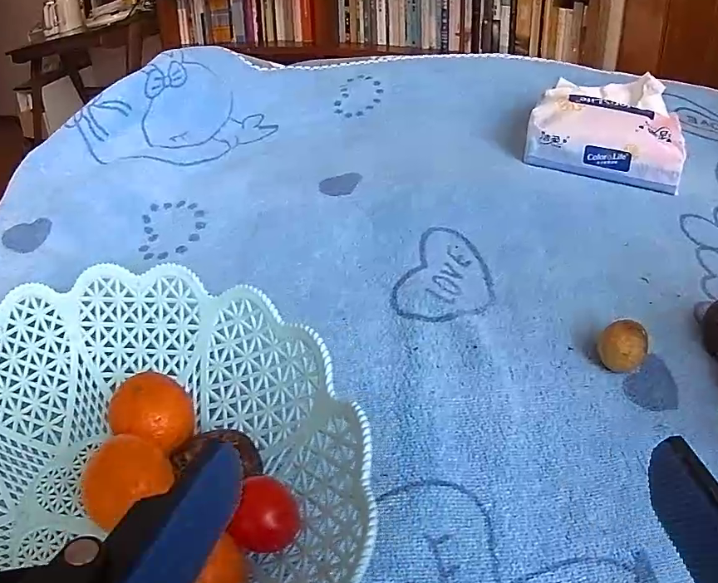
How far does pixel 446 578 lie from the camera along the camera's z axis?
16.1cm

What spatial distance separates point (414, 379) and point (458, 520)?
0.238 feet

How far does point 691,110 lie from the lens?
1.526ft

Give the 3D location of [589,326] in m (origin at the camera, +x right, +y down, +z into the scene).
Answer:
(0.121, 0.019, 0.251)

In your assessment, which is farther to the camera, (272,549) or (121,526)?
(272,549)

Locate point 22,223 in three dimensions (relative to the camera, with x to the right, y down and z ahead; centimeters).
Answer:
(-22.1, -4.4, 27.9)

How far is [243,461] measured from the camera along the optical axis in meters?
0.183

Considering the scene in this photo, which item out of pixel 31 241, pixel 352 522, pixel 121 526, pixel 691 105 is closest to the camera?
pixel 121 526

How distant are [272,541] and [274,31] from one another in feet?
5.776

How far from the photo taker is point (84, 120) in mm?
353

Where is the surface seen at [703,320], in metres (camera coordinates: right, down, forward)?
(0.188, 0.015, 0.235)

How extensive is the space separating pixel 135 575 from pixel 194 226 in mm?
293

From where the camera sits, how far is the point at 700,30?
103.8 cm

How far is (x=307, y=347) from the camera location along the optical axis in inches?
7.68

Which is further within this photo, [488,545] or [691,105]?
[691,105]

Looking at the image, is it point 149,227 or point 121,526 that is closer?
point 121,526

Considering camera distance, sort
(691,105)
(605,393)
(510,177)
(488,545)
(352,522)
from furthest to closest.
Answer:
(691,105)
(510,177)
(605,393)
(488,545)
(352,522)

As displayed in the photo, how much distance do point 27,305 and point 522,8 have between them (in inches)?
52.16

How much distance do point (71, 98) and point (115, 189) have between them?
2967 mm

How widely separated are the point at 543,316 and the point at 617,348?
0.163ft

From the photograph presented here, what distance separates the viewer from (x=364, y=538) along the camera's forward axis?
131 mm

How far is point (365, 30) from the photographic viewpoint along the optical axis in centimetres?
142.6

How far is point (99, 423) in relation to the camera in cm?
21.9
